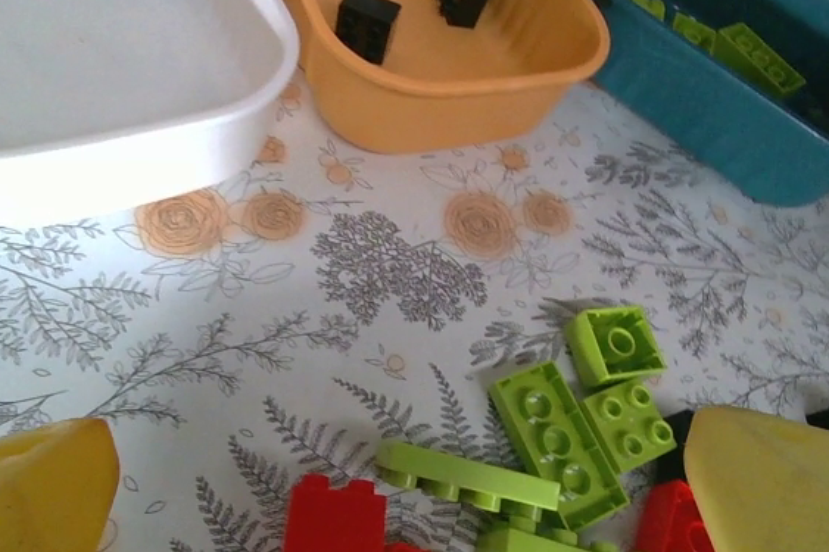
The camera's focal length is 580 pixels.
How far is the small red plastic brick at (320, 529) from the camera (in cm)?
18.7
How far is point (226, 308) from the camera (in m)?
0.245
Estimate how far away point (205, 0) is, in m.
0.327
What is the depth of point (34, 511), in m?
0.075
